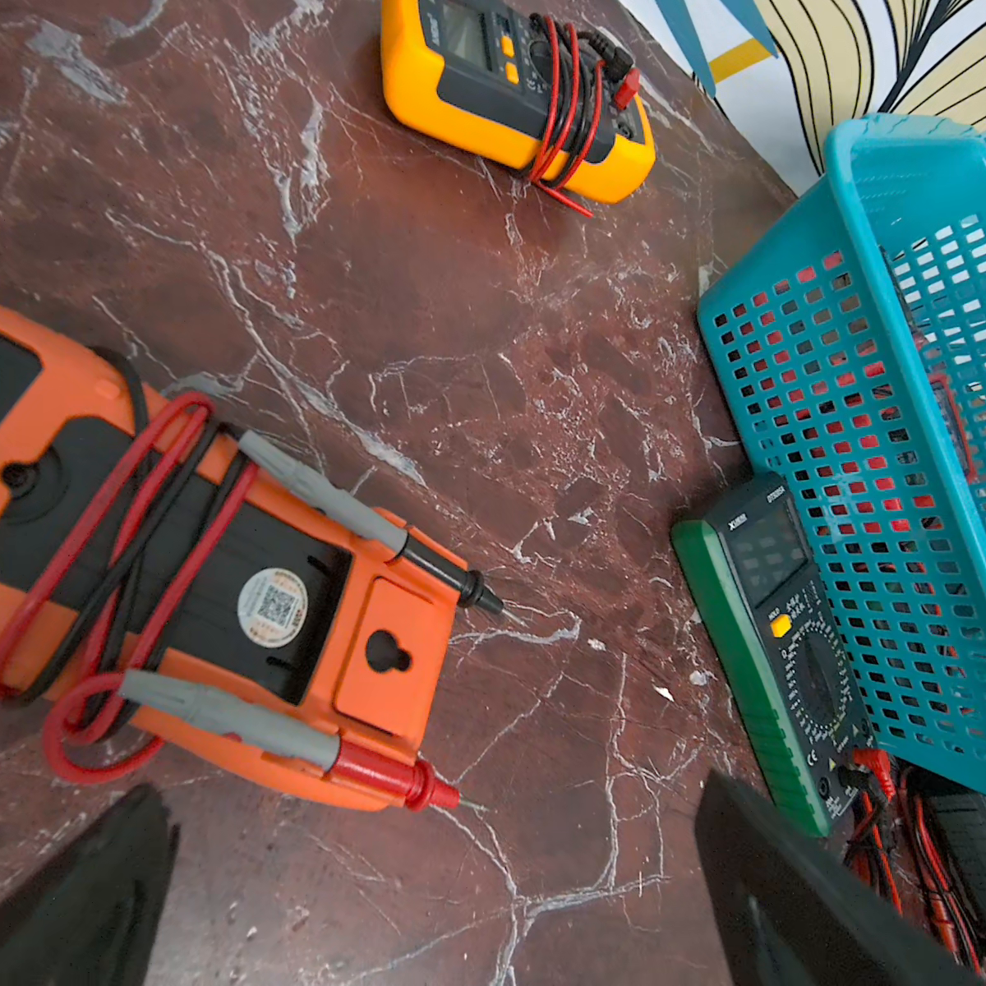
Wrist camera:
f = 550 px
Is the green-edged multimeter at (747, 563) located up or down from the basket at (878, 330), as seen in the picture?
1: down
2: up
1: down
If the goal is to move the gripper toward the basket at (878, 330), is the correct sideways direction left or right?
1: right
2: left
1: right
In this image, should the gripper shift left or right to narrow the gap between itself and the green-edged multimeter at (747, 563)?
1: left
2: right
2: right
